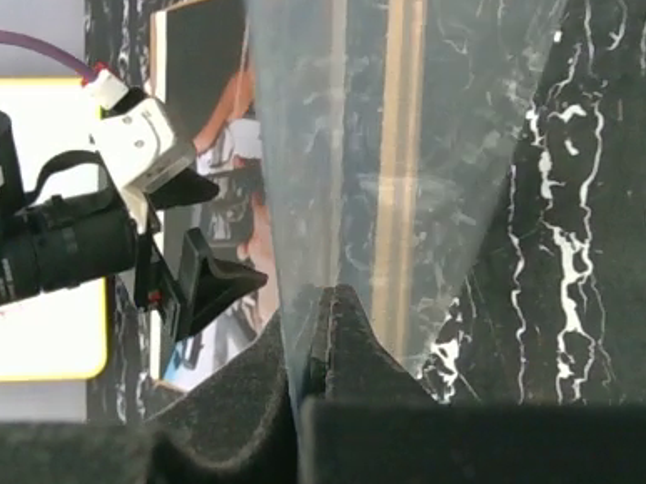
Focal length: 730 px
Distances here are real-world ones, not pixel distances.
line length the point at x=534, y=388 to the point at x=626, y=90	186 millimeters
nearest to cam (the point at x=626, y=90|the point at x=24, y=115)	the point at x=626, y=90
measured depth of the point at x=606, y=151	404 millimeters
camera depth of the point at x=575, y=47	416 millimeters
